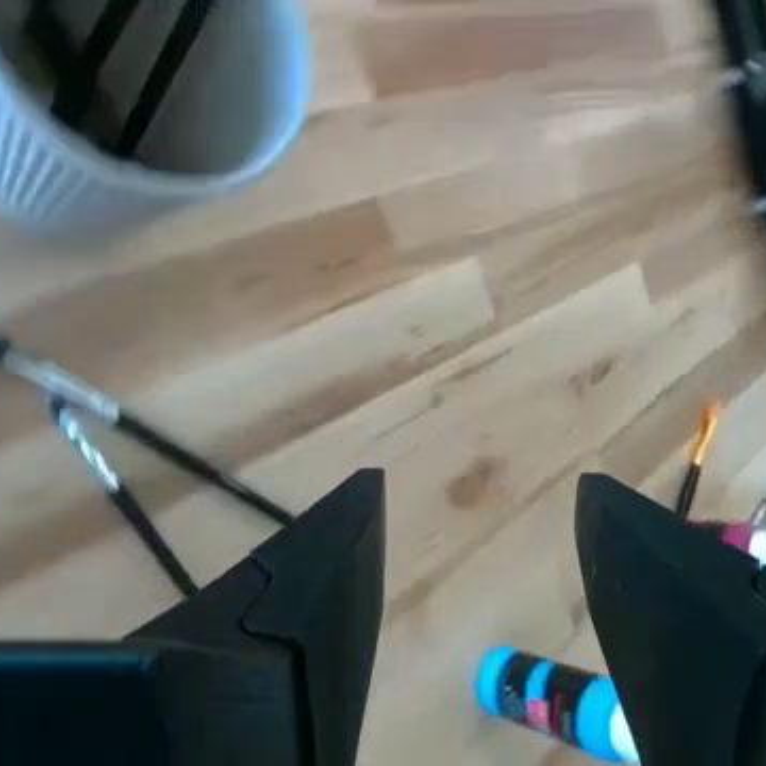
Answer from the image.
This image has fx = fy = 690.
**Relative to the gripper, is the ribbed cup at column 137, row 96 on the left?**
Yep

